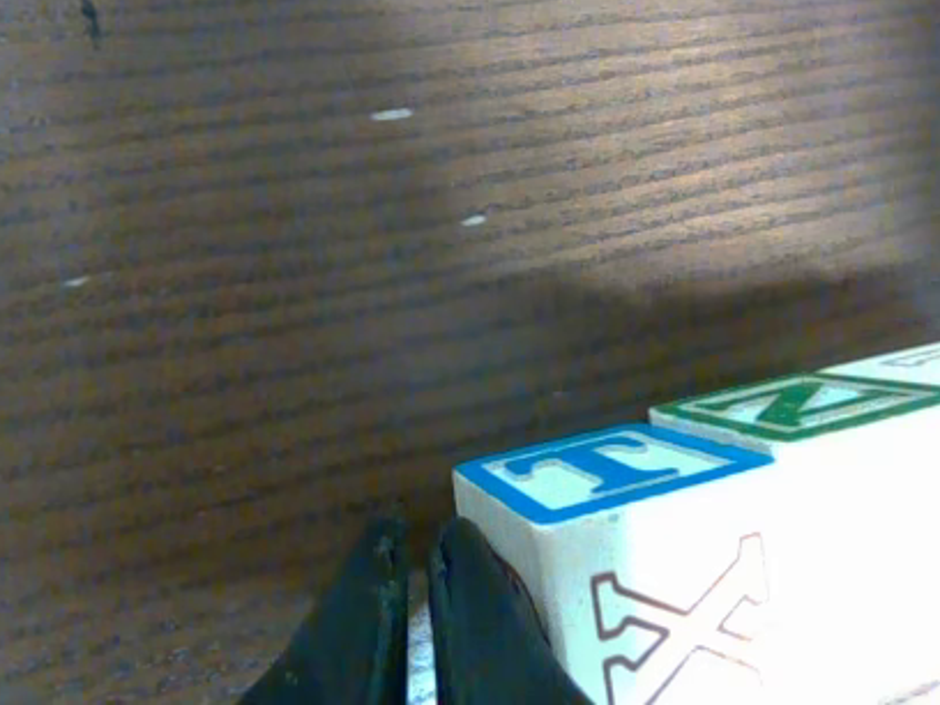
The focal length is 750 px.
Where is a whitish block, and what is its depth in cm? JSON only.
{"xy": [616, 510], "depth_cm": 7.3}
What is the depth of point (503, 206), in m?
0.103
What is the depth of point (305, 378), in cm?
9.6
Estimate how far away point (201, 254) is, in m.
0.092
